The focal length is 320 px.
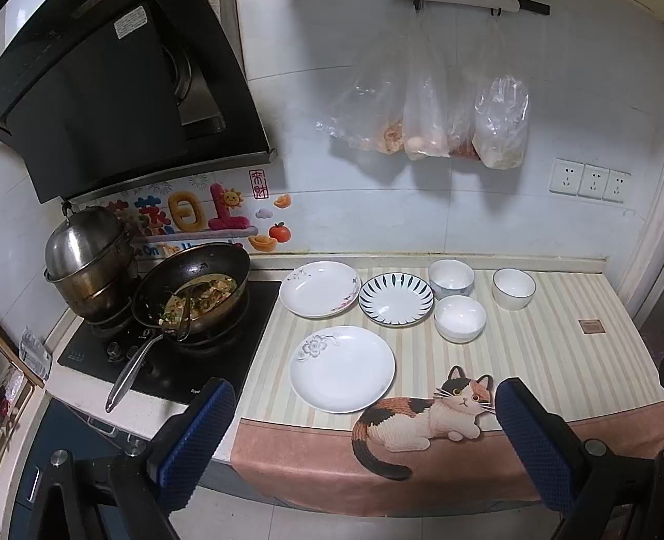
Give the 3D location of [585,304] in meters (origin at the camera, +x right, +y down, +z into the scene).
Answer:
(0.677, 0.083, 0.654)

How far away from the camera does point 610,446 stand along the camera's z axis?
13.90 inches

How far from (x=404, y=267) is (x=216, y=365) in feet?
1.793

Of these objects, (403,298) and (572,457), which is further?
(403,298)

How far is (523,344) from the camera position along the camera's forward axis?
1.971 feet

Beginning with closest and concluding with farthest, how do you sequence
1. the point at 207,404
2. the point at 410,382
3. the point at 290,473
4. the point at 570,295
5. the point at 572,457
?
1. the point at 572,457
2. the point at 207,404
3. the point at 290,473
4. the point at 410,382
5. the point at 570,295

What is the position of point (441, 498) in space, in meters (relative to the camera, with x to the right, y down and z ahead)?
(0.193, 0.420, 0.448)

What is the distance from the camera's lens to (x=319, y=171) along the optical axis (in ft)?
2.439

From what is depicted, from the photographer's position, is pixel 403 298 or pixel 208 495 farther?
pixel 208 495

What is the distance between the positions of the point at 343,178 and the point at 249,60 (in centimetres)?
36.7

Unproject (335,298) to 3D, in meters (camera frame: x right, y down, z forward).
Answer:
(0.008, 0.071, 0.804)

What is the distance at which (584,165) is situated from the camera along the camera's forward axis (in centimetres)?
57.3

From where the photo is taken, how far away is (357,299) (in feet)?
2.586

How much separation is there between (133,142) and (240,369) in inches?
20.55

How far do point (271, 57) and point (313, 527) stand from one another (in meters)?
1.490

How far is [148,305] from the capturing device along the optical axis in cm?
69.8

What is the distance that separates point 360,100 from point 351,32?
0.165 m

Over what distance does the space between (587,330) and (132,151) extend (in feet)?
3.599

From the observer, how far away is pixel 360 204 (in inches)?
30.86

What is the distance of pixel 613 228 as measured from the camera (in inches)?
25.42

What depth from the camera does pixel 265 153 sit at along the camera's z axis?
0.632m

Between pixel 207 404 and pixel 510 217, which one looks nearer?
pixel 207 404

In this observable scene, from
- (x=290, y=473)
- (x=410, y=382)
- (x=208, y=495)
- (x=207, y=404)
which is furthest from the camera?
(x=208, y=495)
